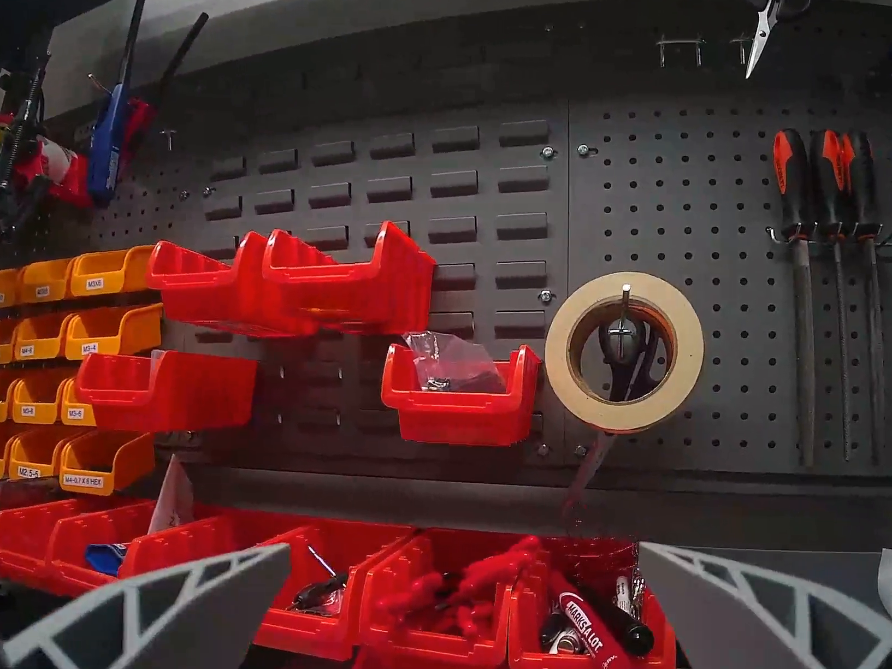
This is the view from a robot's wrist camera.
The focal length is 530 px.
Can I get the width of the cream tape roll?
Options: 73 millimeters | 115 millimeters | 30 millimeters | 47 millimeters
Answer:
115 millimeters
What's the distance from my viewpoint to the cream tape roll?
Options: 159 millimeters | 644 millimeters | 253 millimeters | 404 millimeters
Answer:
404 millimeters
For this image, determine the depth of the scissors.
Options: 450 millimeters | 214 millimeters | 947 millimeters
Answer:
450 millimeters
